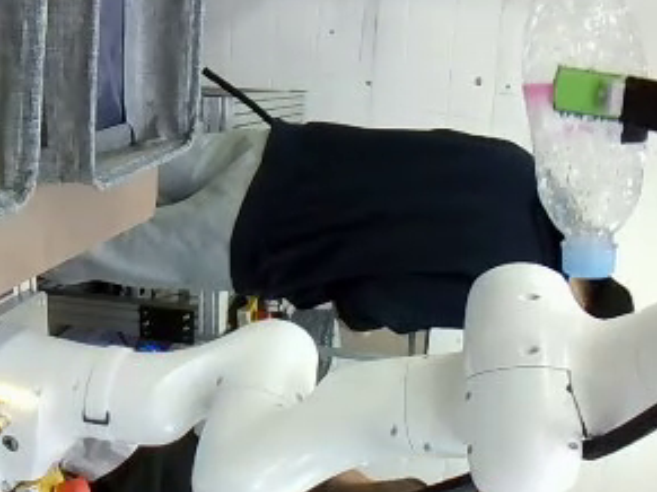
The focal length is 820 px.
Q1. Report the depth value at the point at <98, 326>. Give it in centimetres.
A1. About 207.9 centimetres from the camera.

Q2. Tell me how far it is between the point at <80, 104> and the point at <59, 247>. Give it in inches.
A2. roughly 7.8 inches

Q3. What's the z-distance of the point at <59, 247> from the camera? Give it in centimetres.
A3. Around 81.8 centimetres.

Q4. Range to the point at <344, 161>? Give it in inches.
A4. About 64.9 inches from the camera.

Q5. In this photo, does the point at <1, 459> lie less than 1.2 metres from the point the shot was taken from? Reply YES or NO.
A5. YES

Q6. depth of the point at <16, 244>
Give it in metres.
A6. It's about 0.725 metres away.

